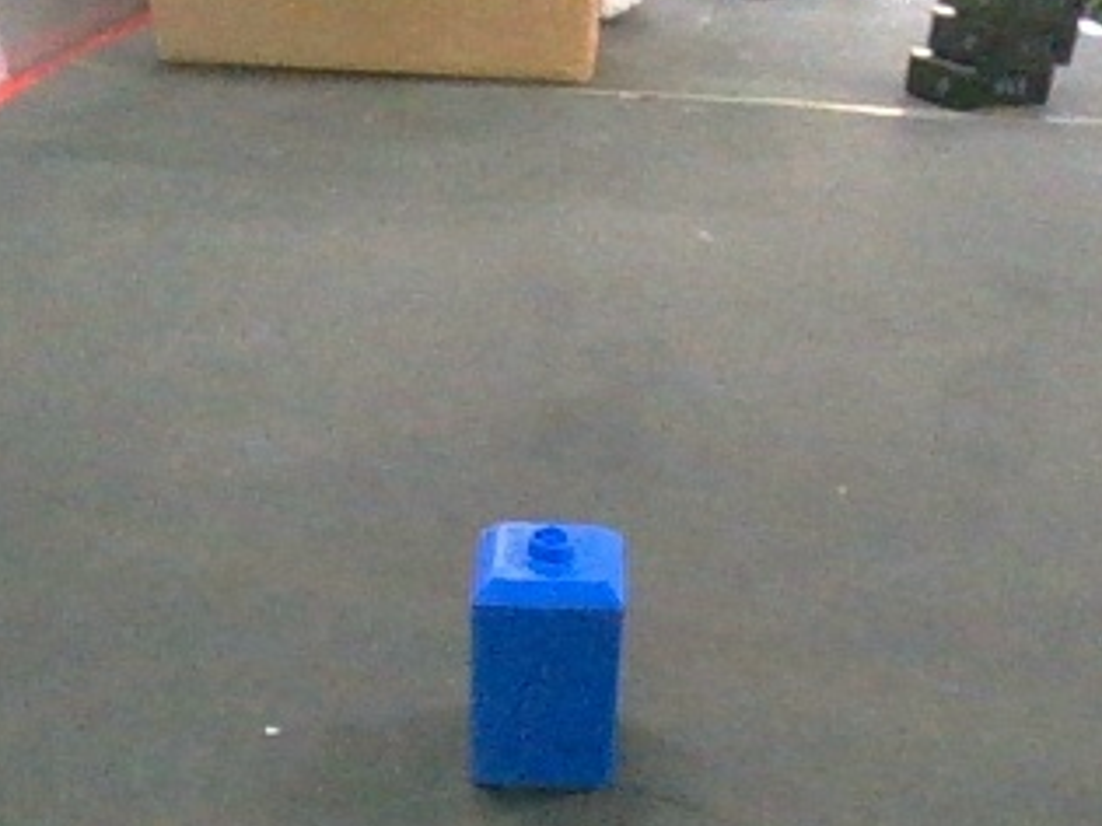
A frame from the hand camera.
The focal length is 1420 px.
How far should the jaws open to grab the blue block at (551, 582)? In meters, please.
0.04m

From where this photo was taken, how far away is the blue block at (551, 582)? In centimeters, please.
42cm

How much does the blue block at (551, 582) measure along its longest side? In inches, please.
3in

